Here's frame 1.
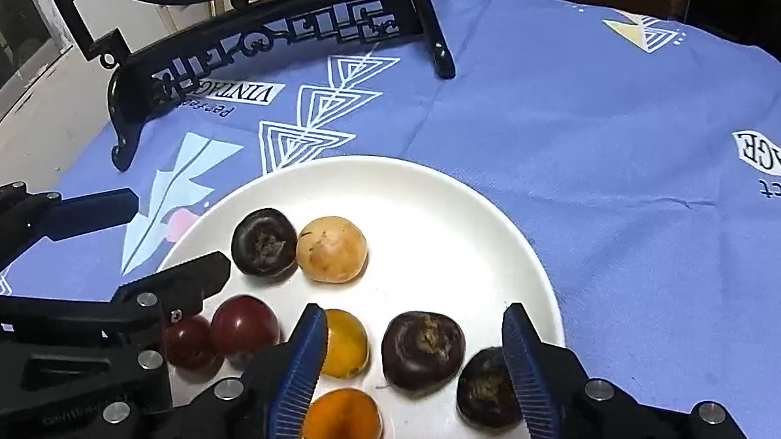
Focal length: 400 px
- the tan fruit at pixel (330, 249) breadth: 4 centimeters
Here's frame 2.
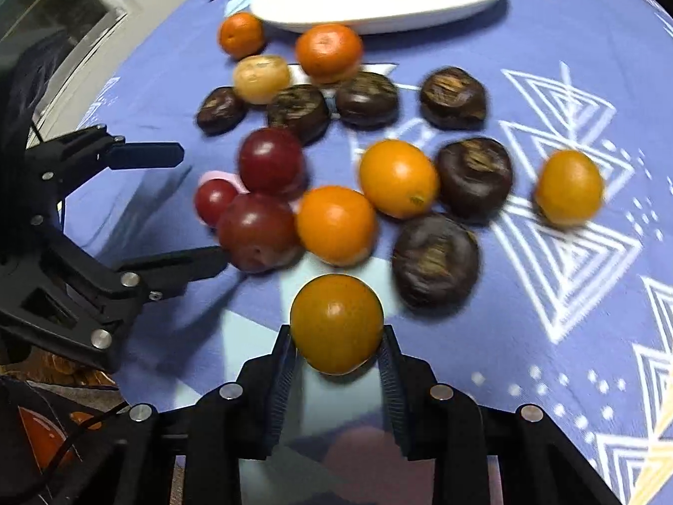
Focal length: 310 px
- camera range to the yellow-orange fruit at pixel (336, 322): 10 centimeters
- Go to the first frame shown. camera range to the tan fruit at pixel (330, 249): 22 centimeters
